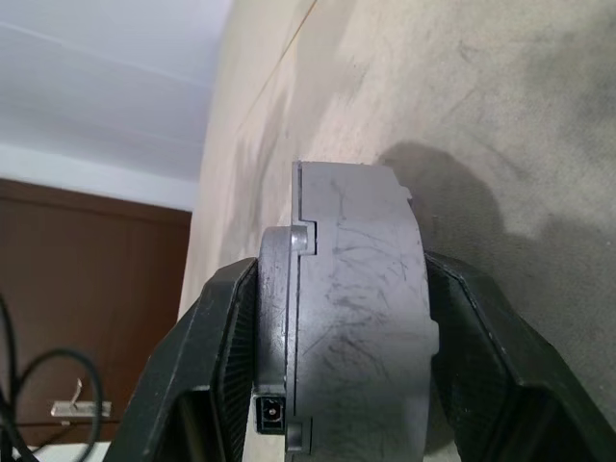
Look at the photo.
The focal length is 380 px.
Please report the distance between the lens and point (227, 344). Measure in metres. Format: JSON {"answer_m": 0.065}
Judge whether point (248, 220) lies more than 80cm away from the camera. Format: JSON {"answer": false}
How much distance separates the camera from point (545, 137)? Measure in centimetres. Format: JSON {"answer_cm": 8.3}
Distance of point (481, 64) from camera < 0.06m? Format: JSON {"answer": false}
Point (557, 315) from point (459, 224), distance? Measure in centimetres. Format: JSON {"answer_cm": 3.3}
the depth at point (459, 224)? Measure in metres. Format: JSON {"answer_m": 0.102}
